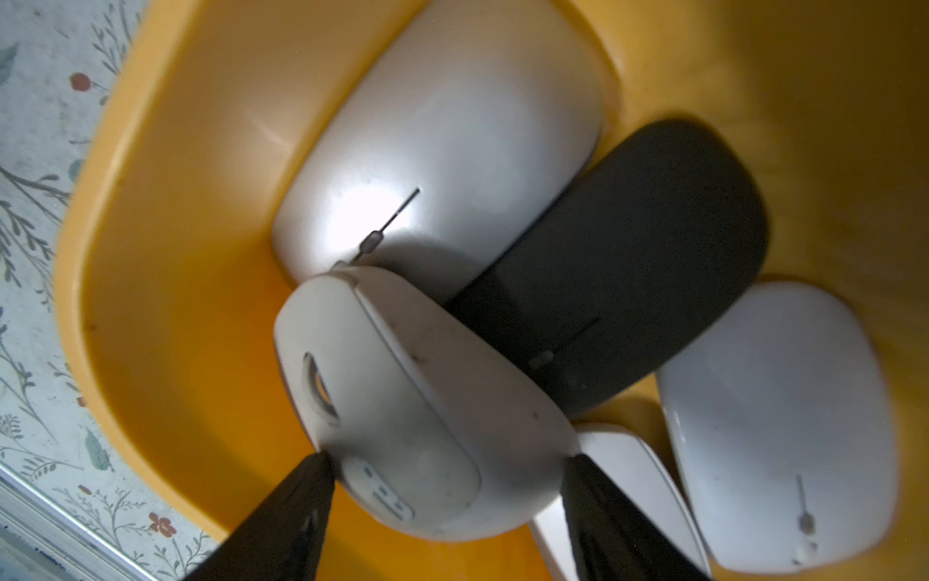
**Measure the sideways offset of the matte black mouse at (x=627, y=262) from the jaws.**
That's 49 millimetres right.

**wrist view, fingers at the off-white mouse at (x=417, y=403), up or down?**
Direction: up.

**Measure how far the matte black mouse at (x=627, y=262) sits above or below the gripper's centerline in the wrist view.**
About 52 millimetres up.

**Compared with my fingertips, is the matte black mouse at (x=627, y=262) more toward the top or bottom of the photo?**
The matte black mouse at (x=627, y=262) is closer to the top edge than the fingertips.

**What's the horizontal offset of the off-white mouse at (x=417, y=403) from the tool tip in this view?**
Looks like 9 millimetres left.

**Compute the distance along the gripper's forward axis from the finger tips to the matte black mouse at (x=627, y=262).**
Approx. 24 millimetres.

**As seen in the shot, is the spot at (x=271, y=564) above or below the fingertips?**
The spot at (x=271, y=564) appears below the fingertips in the shot.

